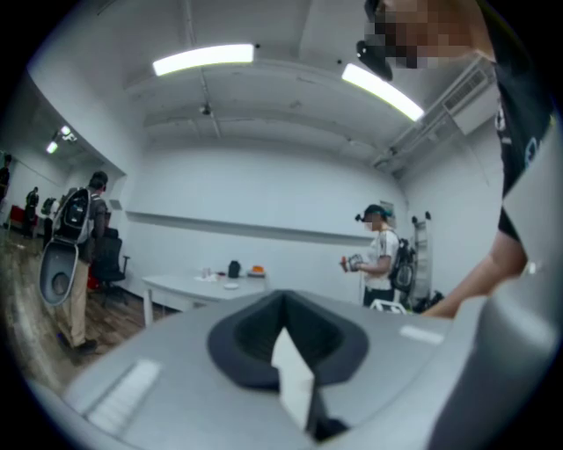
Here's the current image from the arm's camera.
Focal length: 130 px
Measured from the camera, the surface at column 246, row 107 is 1.74 m away.
Of the surface at column 315, row 263 and the surface at column 307, row 144, the camera is closer to the surface at column 315, row 263.
The surface at column 285, row 214 lies at roughly 1.93 m from the camera.
From the viewpoint of this photo, the surface at column 165, row 176 is 1.81 m away.
The range from the camera to the surface at column 288, row 134 is 2.05 m.
The surface at column 314, row 140 lies at roughly 2.12 m from the camera.
